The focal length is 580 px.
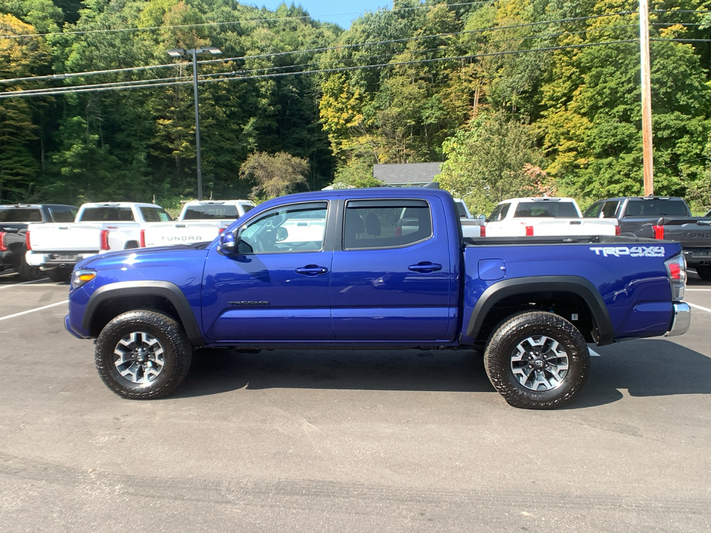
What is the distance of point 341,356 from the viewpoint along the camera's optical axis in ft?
22.5

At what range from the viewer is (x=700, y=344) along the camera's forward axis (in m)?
7.39

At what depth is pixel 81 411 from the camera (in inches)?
197

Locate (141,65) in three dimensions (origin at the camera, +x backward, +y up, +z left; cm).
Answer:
(-6099, 2130, 2264)

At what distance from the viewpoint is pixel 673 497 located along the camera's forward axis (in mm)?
3505

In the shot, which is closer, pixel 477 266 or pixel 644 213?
pixel 477 266

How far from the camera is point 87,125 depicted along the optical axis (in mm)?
53971

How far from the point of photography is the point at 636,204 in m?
14.5

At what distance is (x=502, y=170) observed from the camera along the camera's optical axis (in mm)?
26427

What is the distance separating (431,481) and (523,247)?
2198 millimetres

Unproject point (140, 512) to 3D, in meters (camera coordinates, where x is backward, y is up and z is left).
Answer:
(-3.31, -1.41, 1.23)

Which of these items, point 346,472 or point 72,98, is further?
point 72,98

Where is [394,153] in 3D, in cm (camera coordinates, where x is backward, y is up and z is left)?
(-6805, 1322, -448)

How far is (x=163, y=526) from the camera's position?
10.4 feet

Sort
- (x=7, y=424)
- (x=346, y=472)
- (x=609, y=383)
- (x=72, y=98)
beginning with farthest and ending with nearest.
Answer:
(x=72, y=98) > (x=609, y=383) > (x=7, y=424) > (x=346, y=472)

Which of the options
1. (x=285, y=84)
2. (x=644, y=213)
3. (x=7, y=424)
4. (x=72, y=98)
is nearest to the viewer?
(x=7, y=424)

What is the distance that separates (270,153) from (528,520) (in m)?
73.0

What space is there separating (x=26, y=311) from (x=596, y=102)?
41813 millimetres

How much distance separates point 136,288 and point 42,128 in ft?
177

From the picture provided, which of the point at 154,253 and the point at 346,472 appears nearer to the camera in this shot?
the point at 346,472

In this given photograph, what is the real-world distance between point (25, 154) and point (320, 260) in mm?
49972

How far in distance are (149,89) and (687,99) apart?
48.9 m

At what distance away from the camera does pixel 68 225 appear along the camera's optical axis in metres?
12.3
